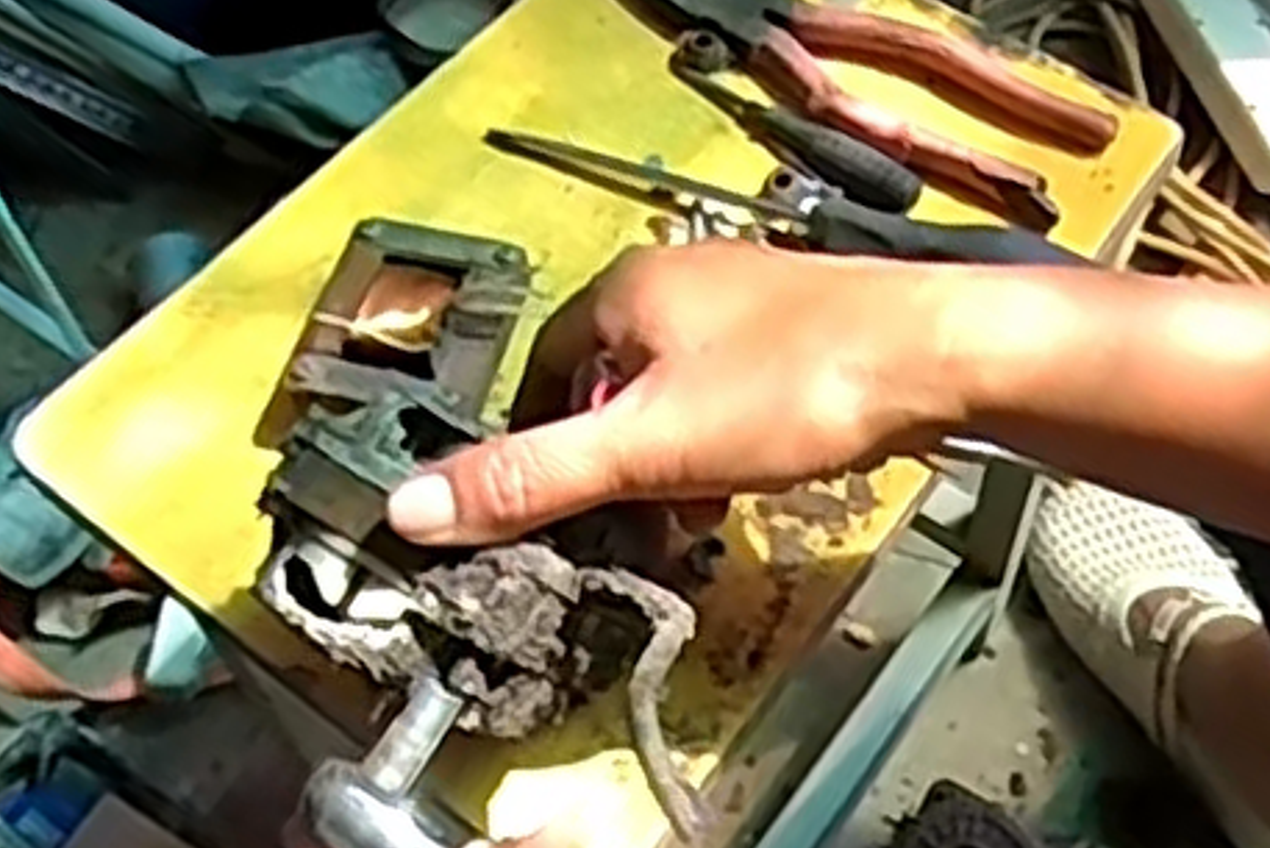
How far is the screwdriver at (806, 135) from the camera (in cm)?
56.1
